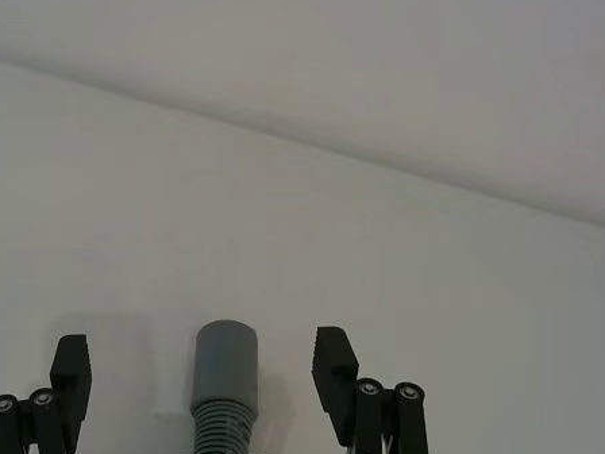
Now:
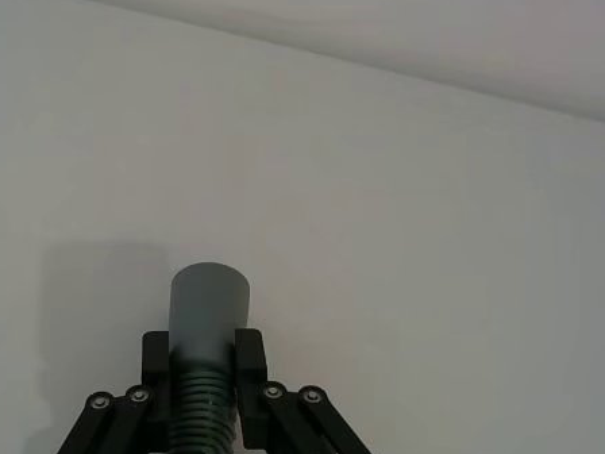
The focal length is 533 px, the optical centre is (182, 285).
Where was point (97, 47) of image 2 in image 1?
[148, 145]
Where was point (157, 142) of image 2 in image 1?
[197, 225]
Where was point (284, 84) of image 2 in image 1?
[300, 181]
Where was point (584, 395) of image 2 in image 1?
[537, 441]
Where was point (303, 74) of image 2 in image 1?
[315, 174]
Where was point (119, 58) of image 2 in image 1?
[166, 154]
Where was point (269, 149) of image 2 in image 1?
[287, 234]
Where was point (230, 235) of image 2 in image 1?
[256, 302]
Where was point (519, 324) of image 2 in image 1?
[487, 383]
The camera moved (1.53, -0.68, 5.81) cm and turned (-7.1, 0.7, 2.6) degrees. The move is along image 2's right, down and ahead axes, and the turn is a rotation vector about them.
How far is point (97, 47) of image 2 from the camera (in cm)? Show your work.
Same point in image 1: (148, 145)
Lens distortion: small
With the camera's turn undone = (148, 145) rotated by (7.1, -0.7, -2.6) degrees = (132, 73)
Shift in x = 132 - 97 = 35 px
Pixels from centre = 132 - 182 = -50 px
Depth = (focal length * move right - pixels from centre * move ahead) / shift = (533 * 1.53 - (-50) * 5.81) / 35 = (815.49 - (-290.5)) / 35 = 1105.99 / 35 = 31.6 cm
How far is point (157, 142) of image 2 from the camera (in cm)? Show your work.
Same point in image 1: (197, 225)
Lens distortion: small
With the camera's turn undone = (197, 225) rotated by (7.1, -0.7, -2.6) degrees = (186, 156)
Shift in x = 186 - 157 = 29 px
Pixels from centre = 186 - 182 = 4 px
Depth = (focal length * move right - pixels from centre * move ahead) / shift = (533 * 1.53 - 4 * 5.81) / 29 = (815.49 - 23.24) / 29 = 792.25 / 29 = 27.3 cm
